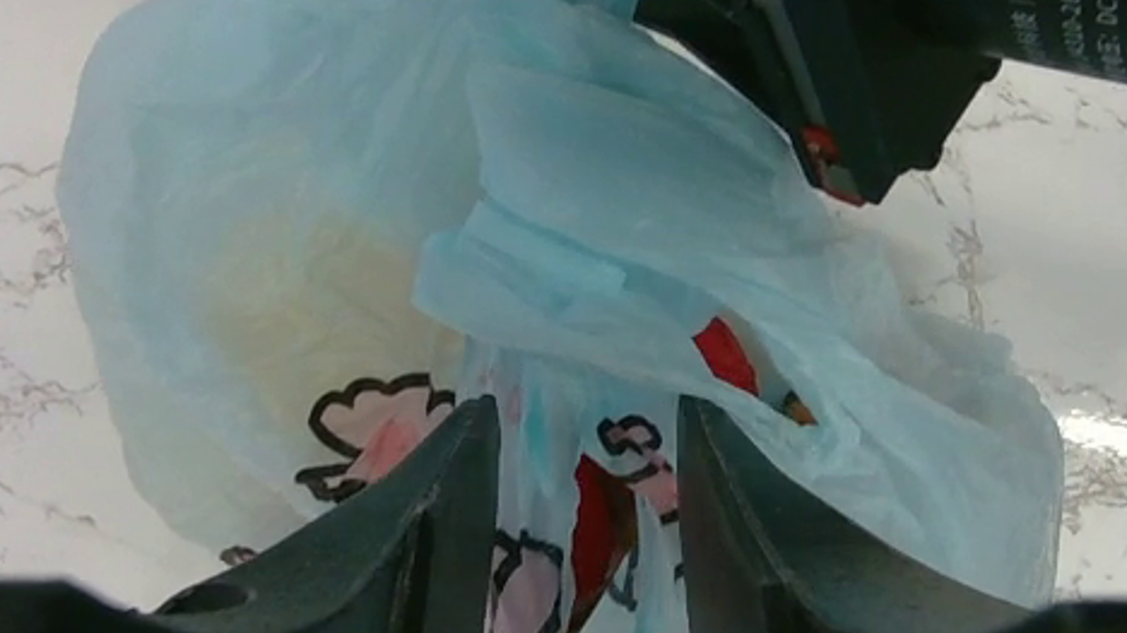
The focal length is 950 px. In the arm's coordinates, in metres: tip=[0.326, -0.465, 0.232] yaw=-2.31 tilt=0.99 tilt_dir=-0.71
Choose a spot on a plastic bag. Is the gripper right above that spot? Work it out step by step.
Plastic bag: pixel (391, 135)
Going straight down, the gripper lands at: (587, 411)
Gap right in the image ~ -0.038 m
Gap up in the image ~ 0.052 m
Image right, in the arm's axes = (cos(yaw), sin(yaw)) = (cos(-2.31), sin(-2.31)) = (-0.674, -0.739)
Image up, in the arm's axes = (-sin(yaw), cos(yaw)) = (0.739, -0.674)
Move = gap right * image right + gap up * image up = -0.038 * (-0.674, -0.739) + 0.052 * (0.739, -0.674) = (0.064, -0.007) m
New position = tip + move = (0.326, -0.465) + (0.064, -0.007) = (0.390, -0.472) m
Distance to move = sqrt(0.064**2 + (-0.007)**2) = 0.064 m
Lined up (within 0.02 m)? 0.064 >= 0.02, so no
